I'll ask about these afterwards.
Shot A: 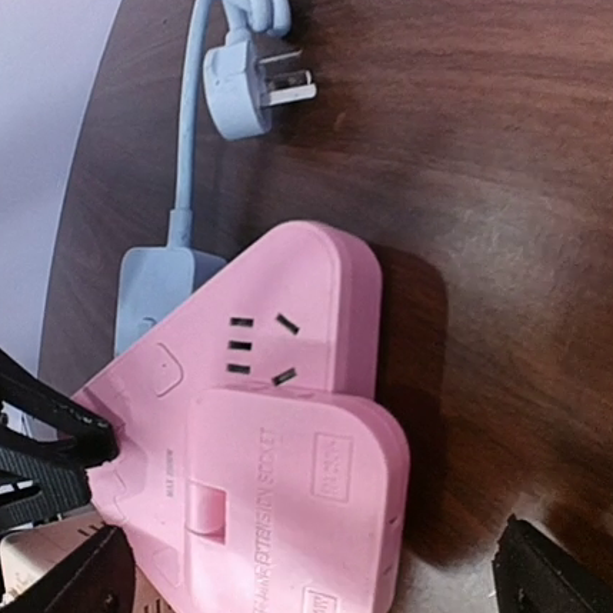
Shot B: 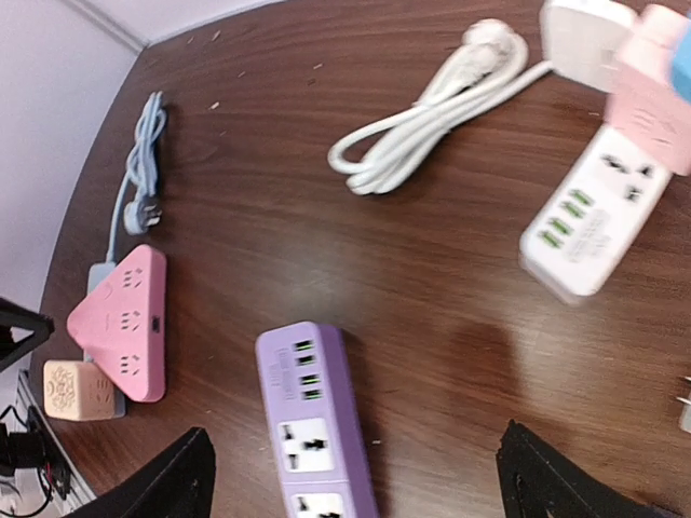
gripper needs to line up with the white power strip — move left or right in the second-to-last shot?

left

